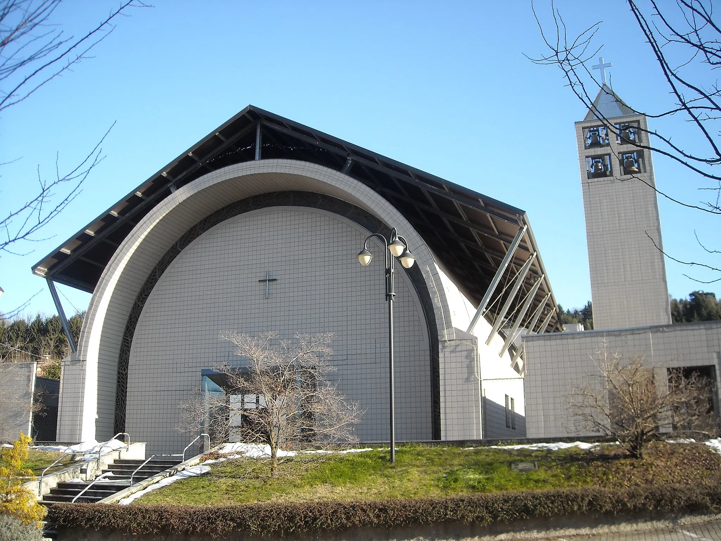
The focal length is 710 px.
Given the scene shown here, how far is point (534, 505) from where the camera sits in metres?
13.7

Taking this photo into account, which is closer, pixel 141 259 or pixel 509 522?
pixel 509 522

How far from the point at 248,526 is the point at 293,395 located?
442 centimetres

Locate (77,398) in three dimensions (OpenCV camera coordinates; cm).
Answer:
(-974, 441, 2434)

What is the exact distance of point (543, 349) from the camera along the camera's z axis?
19703 mm

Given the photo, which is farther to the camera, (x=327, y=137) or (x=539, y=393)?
(x=327, y=137)

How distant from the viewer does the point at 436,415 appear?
22016 mm

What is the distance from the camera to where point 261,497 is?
15883 millimetres

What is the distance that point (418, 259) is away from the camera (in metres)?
21.9

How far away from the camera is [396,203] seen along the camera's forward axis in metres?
25.3

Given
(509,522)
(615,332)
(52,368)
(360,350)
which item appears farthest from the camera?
(52,368)

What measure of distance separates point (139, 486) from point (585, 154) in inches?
727

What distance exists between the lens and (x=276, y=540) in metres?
14.4

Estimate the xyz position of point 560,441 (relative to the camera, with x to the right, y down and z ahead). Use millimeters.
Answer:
(5020, 4286, 17781)

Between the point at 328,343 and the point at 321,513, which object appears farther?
the point at 328,343

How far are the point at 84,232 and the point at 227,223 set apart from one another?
5.10 m

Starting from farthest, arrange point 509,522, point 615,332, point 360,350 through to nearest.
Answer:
1. point 360,350
2. point 615,332
3. point 509,522

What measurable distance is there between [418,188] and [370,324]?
484 centimetres

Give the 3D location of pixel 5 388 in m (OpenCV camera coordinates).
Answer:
(-12.78, 4.25, 25.45)

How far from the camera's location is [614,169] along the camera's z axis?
989 inches

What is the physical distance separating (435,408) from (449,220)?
631cm

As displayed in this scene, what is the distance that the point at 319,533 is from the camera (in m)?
14.2

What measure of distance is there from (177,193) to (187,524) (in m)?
13.5
